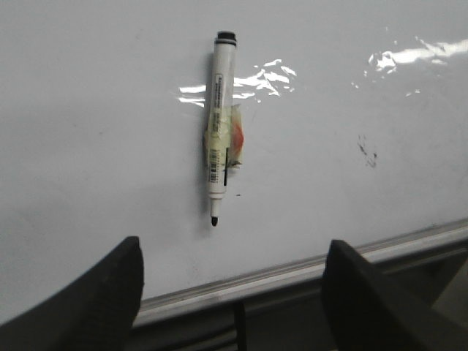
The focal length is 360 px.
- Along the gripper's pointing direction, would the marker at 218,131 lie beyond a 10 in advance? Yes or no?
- no
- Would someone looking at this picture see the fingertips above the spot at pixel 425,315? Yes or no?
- yes
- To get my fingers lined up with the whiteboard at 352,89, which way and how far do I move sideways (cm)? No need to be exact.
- right 10 cm
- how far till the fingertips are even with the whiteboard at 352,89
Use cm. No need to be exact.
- 20 cm
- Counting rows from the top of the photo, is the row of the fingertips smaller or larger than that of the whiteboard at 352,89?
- larger
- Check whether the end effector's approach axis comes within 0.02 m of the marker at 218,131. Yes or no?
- yes
